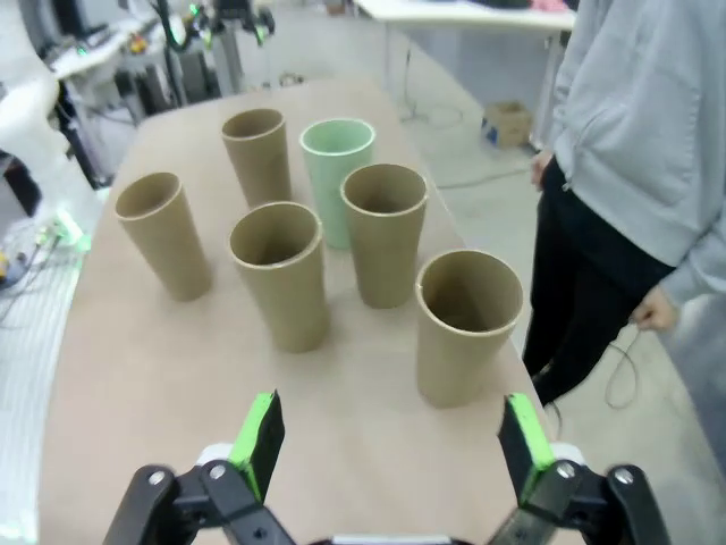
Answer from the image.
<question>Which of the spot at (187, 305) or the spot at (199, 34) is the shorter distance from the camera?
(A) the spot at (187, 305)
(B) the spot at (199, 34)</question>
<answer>(A)</answer>
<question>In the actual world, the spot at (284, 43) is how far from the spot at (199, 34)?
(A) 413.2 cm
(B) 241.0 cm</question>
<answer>(A)</answer>
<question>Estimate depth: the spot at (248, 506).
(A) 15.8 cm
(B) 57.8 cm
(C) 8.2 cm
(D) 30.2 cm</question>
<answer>(C)</answer>
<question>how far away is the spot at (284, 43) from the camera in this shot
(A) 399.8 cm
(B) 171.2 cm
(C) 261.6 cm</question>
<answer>(A)</answer>
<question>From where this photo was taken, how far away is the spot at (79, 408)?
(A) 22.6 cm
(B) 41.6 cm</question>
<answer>(B)</answer>
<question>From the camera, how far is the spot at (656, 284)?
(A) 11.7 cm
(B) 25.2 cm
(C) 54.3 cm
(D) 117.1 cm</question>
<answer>(C)</answer>
